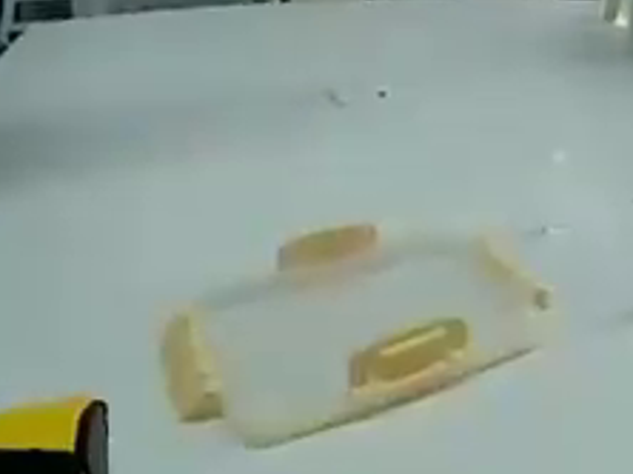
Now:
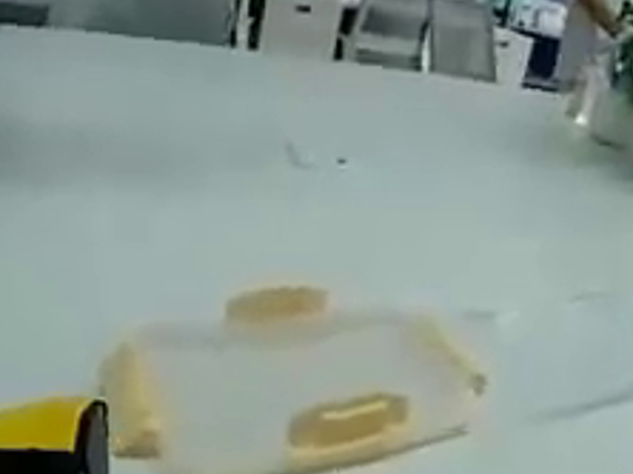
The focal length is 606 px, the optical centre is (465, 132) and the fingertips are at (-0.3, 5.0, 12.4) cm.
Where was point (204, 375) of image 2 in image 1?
[260, 330]
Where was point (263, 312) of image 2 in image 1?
[313, 258]
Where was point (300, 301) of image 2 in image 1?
[349, 241]
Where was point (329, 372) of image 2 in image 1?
[384, 308]
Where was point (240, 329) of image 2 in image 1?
[292, 278]
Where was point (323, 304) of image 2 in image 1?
[372, 240]
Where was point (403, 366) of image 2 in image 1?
[460, 291]
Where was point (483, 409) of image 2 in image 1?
[548, 324]
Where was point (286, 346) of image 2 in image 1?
[339, 289]
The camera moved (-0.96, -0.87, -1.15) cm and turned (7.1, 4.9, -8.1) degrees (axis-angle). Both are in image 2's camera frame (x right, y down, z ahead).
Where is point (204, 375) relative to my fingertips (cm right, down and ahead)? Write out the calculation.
Match in image 1: (260, 330)
Lens distortion: too large to triangulate
Estimated depth ≈ 28.0 cm
Right of the camera ≈ -13.8 cm
Down from the camera ≈ 12.8 cm
Offset = (right, down, depth) - fingertips = (-13.8, 12.8, 28.0) - (-0.3, 5.0, 12.4) = (-13.5, 7.8, 15.6) cm
Between the fingers? no
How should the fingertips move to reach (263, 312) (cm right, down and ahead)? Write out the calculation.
Match in image 1: (313, 258)
Lens distortion: too large to triangulate
Estimated depth ≈ 31.3 cm
Right of the camera ≈ -11.2 cm
Down from the camera ≈ 10.0 cm
Offset = (right, down, depth) - fingertips = (-11.2, 10.0, 31.3) - (-0.3, 5.0, 12.4) = (-10.9, 5.0, 18.9) cm
Between the fingers? no
